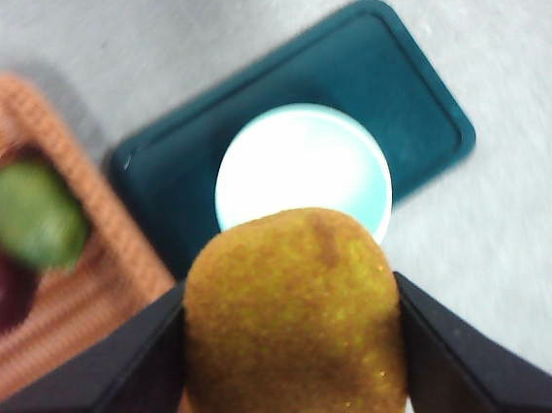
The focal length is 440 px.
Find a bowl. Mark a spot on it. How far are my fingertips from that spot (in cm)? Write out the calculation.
Where the fingertips would meet: pixel (299, 286), depth ≈ 12.3 cm
Bowl: pixel (303, 171), depth ≈ 34.8 cm
Forward = object depth - fingertip depth = 34.8 - 12.3 = 22.5 cm
Right of the fingertips ≈ 0.5 cm
Down from the fingertips ≈ -3.7 cm
Distance = sqrt(forward^2 + right^2 + down^2) = sqrt(22.5^2 + 0.5^2 + (-3.7)^2) = 22.8 cm
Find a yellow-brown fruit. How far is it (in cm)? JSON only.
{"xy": [293, 316], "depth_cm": 9.2}
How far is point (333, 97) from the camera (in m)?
0.366
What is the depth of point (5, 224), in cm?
28.3
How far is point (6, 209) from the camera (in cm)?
28.2
